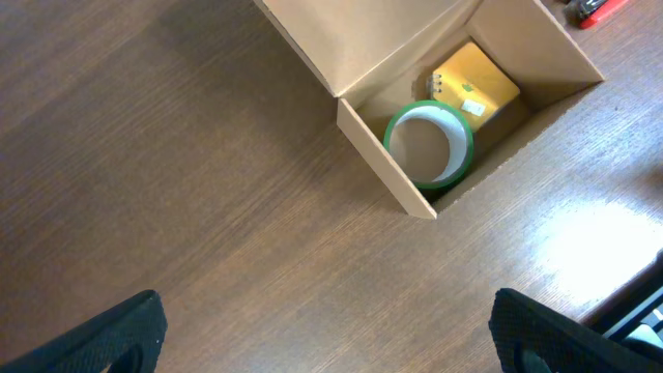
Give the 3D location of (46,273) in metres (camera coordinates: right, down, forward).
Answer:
(-0.334, 0.100, 0.388)

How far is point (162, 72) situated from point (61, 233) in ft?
0.733

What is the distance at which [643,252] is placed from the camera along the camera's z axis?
1.237 ft

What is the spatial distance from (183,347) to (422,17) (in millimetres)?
425

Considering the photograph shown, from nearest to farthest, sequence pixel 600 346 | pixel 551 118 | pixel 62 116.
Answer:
pixel 600 346, pixel 551 118, pixel 62 116

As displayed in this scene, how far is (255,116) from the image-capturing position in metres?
0.393

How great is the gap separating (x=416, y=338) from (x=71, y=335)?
372 mm

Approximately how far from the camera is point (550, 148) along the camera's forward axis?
384mm

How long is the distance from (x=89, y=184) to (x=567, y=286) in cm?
56.4

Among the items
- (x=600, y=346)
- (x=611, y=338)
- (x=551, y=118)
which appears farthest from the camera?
(x=611, y=338)

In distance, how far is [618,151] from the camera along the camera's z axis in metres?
0.382

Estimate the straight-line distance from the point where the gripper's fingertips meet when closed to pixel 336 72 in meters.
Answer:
0.238

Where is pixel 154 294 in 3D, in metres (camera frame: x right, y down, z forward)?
(-0.048, 0.029, 0.091)

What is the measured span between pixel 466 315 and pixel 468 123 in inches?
8.40

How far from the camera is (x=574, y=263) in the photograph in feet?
1.240

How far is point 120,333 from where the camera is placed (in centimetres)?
7.5

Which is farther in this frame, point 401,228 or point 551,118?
point 401,228

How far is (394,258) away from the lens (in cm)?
38.3

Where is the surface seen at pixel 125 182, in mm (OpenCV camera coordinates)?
(-242, -5, 392)

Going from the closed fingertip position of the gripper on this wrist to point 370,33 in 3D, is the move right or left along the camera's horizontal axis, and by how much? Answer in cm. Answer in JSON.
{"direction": "right", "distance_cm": 3.4}

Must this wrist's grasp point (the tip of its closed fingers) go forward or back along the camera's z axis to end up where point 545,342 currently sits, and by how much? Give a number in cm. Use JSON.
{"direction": "back", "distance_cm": 2.2}

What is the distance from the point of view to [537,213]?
381 millimetres

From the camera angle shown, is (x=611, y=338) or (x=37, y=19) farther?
(x=37, y=19)

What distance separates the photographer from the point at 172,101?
39.5 cm

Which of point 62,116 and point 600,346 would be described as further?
point 62,116

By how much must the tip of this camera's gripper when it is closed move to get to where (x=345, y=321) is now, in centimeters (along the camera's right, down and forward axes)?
(1.6, 11.9, 28.5)
